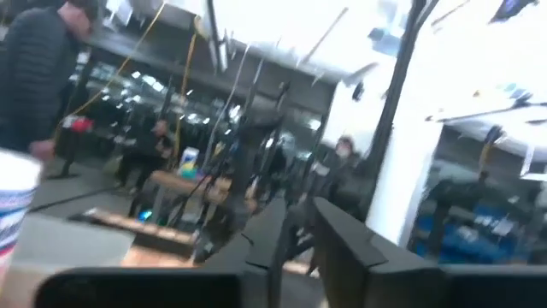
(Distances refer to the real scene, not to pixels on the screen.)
Give me the direct distance from the spot at 210,202 to the spot at 42,190. Reply in plain English.

Close to 259 cm.

Order the spot at 338,57 and the spot at 210,202 by distance to the camera: which is closest? Reply in plain English.

The spot at 210,202, it seems.

Depth check: is the spot at 449,199 in front of the spot at 468,111 from the camera's point of view? Return a boolean.

false

Is the spot at 155,44 less than 300 cm away from where the picture was taken? Return a boolean.

false

Measure the spot at 449,199 to the spot at 112,244, straight line. Reply in plain English.

That's roughly 484 cm.

Is the distance from the camera to the spot at 42,190 smaller than the distance from the camera to the spot at 112,244? Return a boolean.

false

